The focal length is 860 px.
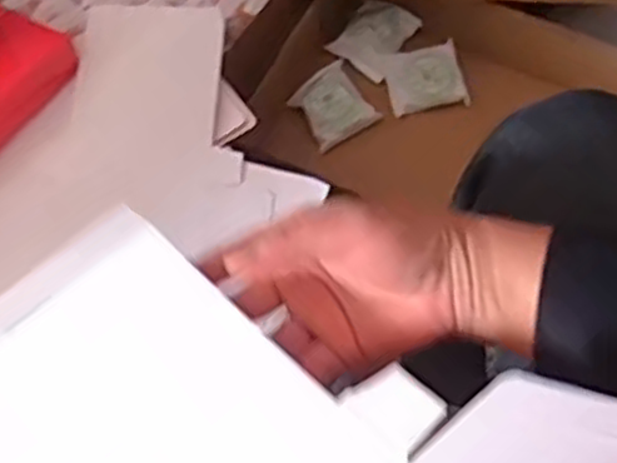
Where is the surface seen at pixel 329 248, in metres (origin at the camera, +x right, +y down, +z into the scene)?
(0.009, 0.007, 0.368)

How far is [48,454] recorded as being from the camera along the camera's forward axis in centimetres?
35.4

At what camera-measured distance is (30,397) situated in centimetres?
36.9

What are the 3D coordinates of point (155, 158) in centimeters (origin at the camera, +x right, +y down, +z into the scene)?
(-13.3, -6.4, 75.0)

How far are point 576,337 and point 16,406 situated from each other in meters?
0.240

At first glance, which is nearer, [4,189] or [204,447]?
[204,447]

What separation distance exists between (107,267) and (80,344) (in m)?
0.038

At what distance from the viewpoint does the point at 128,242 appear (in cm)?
40.3

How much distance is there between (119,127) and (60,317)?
39.2 centimetres

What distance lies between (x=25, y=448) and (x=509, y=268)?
0.717 feet

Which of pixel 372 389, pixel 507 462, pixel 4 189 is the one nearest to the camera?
pixel 507 462

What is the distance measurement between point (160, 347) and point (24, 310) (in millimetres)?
66

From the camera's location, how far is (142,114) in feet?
2.504

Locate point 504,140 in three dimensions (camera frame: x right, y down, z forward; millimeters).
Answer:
(113, -52, 490)

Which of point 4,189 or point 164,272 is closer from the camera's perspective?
point 164,272

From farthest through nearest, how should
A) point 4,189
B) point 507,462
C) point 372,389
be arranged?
point 4,189 > point 372,389 > point 507,462

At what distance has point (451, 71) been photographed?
1.031 meters

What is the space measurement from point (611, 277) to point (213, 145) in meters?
0.448

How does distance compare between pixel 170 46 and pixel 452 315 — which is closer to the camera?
pixel 452 315

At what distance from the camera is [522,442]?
0.297 meters

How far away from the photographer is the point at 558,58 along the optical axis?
1.053 metres

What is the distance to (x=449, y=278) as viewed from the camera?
0.385 metres

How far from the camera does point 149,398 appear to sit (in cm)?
36.8
